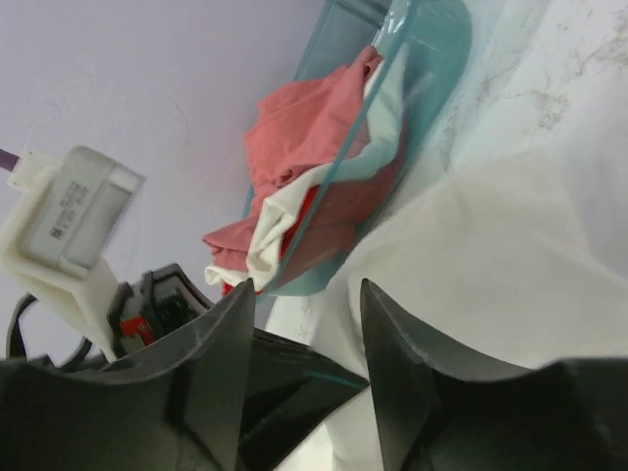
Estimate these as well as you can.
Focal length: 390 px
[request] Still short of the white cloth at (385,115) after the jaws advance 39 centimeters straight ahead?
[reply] No
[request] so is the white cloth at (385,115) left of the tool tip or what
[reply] No
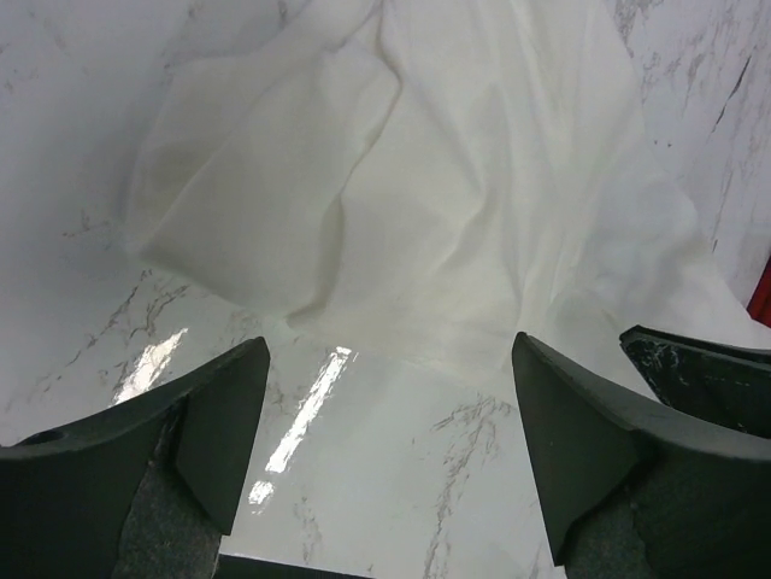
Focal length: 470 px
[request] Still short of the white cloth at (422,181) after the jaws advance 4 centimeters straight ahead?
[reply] Yes
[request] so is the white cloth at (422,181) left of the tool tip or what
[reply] No
